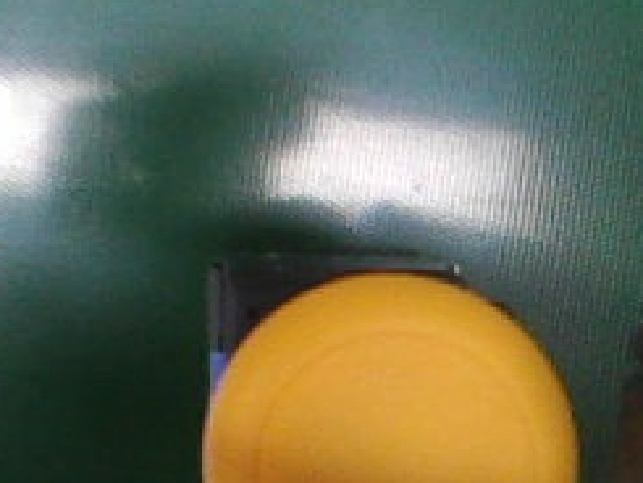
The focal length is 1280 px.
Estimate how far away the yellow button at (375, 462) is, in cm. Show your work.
Physical size ≈ 3.7 cm
Edge pixels: (203, 462), (576, 462)
Apparent size = 576 − 203 = 373 px
Depth = focal length × physical size ÷ apparent size = 1280 × 3.7 ÷ 373 = 12.7 cm
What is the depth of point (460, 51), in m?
0.20
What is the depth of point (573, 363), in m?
0.20
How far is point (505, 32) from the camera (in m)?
0.20
